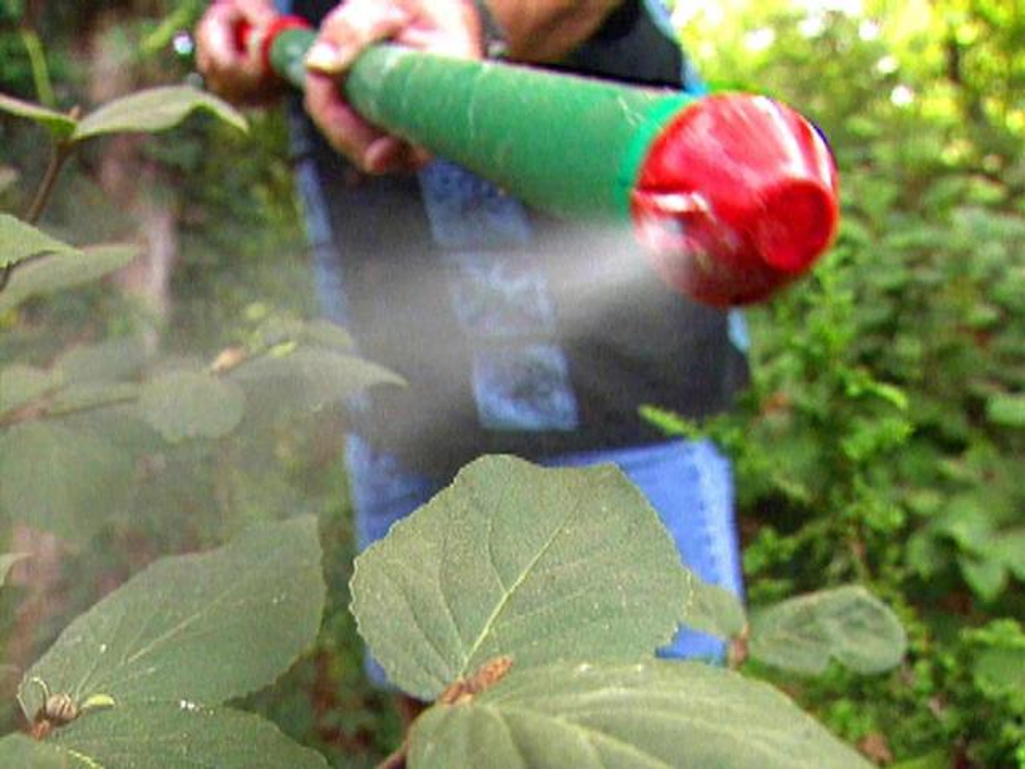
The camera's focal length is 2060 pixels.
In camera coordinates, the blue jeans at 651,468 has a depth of 185 centimetres.
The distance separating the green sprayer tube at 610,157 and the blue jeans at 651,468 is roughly 88 centimetres.
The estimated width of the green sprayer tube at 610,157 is 7 centimetres.
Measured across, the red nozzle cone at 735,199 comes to 9 centimetres.
